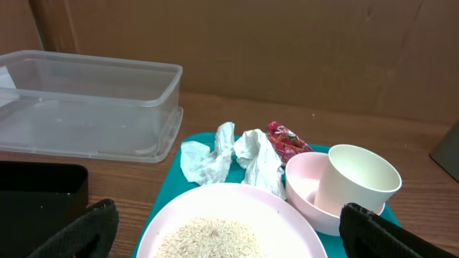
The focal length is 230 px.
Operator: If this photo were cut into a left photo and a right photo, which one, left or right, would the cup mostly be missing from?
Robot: Left.
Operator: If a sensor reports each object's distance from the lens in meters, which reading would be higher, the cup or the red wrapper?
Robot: The red wrapper.
